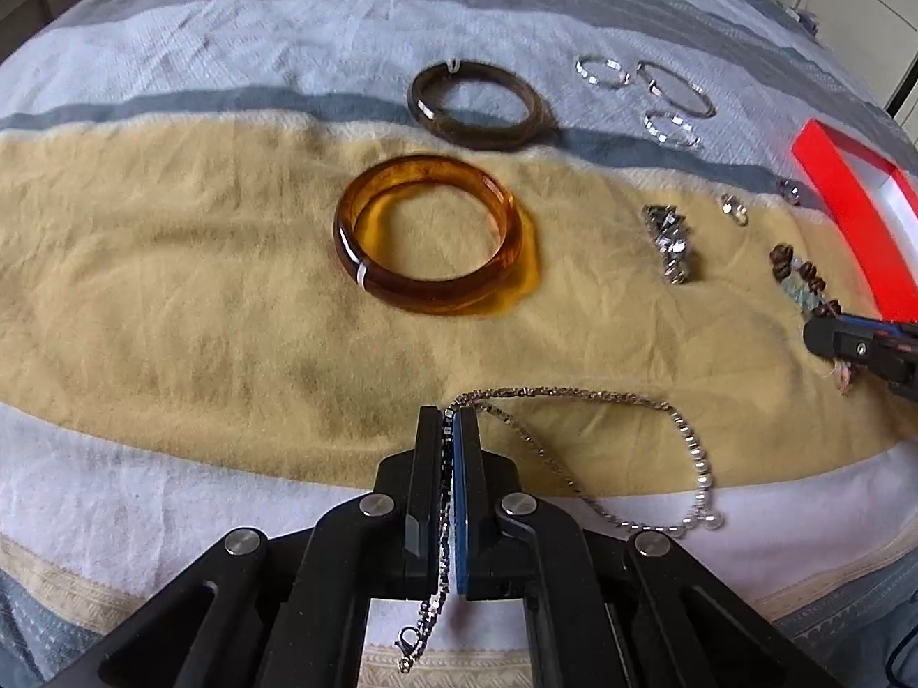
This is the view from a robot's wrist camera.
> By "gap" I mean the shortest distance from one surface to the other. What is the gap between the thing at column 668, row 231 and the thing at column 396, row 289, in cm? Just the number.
7.0
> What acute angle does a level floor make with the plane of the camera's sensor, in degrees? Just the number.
25
